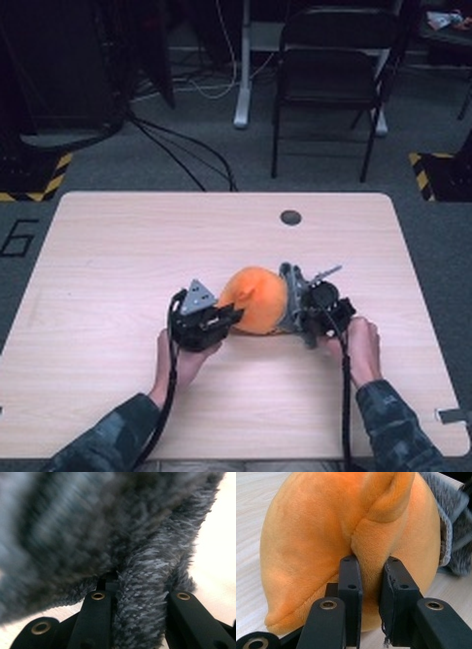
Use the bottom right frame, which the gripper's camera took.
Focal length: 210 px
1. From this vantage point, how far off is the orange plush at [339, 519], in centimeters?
9.5 cm.
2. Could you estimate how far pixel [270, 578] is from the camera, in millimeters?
114 mm.
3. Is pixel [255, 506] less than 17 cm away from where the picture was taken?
Nope.
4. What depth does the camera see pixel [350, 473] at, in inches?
3.5 in.
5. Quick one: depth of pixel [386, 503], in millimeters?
86 mm.
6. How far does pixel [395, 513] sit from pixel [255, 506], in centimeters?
23.6 cm.
